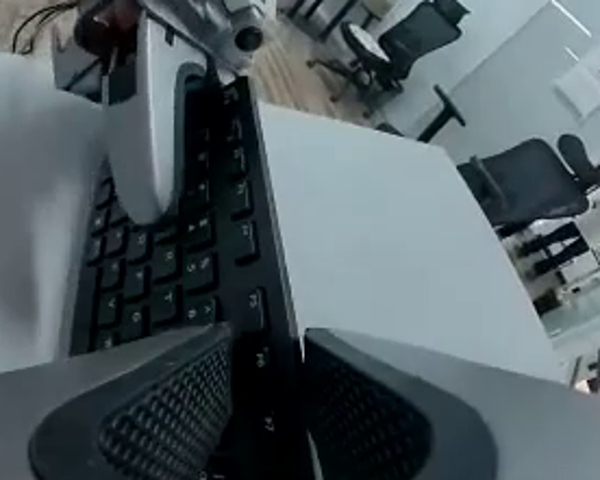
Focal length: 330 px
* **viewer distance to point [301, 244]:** 30.9 centimeters
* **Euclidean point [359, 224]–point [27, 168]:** 32.9 centimeters
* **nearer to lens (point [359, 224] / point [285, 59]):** Point [359, 224]
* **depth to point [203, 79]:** 16.9 centimeters
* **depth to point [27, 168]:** 17.2 centimeters
